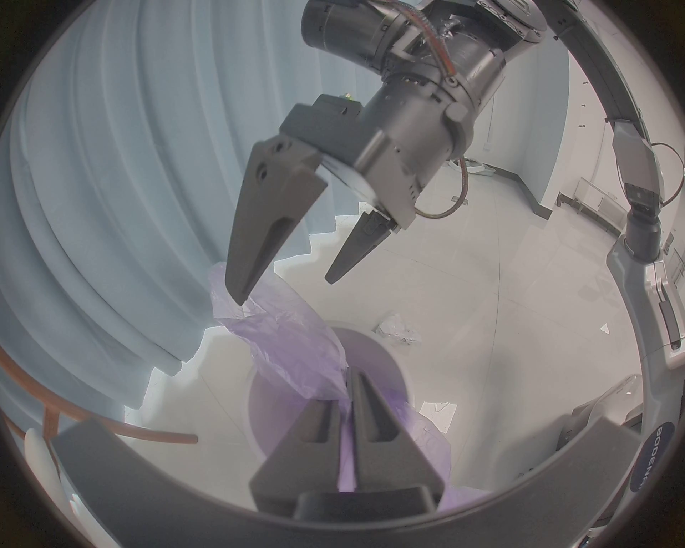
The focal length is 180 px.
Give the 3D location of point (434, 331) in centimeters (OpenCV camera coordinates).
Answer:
(26.8, 16.6, 49.0)

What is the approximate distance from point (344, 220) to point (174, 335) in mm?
862

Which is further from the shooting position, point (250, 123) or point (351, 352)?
point (250, 123)

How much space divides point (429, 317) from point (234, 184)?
660mm

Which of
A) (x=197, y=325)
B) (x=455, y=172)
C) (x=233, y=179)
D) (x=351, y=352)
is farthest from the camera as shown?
(x=455, y=172)

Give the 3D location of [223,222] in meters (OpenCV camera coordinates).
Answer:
(-0.309, -0.137, 0.426)

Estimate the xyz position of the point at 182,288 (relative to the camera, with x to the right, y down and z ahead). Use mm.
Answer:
(-418, 38, 392)

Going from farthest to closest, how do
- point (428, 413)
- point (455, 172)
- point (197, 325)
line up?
1. point (455, 172)
2. point (197, 325)
3. point (428, 413)

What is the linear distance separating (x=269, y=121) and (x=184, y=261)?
41.5 centimetres

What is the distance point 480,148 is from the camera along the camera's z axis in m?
1.574

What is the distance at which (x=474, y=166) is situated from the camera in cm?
151.6

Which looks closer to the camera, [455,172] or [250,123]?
[250,123]

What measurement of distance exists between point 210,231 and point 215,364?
0.389 metres

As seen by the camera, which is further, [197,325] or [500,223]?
[500,223]

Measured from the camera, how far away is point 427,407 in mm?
351

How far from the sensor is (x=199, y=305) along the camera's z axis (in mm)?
447

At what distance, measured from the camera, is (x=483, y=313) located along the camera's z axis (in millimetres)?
513

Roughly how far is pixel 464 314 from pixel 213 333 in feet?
2.711

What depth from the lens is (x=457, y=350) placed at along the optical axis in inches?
17.35

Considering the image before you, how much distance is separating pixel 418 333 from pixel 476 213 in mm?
961

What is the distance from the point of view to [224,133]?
1.145ft

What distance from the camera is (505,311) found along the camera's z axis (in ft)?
1.654

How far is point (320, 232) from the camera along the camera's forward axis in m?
0.825
